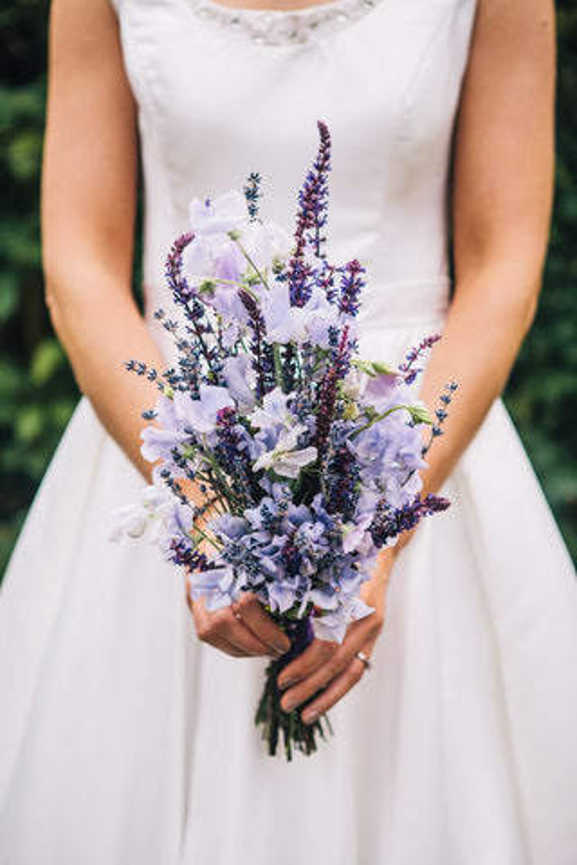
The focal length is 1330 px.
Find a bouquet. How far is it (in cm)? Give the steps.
Location: (276, 431)
Endpoints: (255, 177), (303, 750)
Size in pixels = √((303 - 255)² + (750 - 177)²) = 575 px
Physical size ≈ 41.4 cm
Distance = focal length · physical size / size in pixels = 1330 · 41.4 / 575 = 95.8 cm
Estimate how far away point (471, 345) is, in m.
1.224
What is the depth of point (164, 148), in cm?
129.3
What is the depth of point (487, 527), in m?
1.268
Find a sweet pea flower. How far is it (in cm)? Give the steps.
Location: (287, 455)
Endpoints: (255, 471), (314, 447)
Size in pixels = √((314 - 255)² + (471 - 447)²) = 64 px
Physical size ≈ 4.5 cm
Distance = focal length · physical size / size in pixels = 1330 · 4.5 / 64 = 93.5 cm
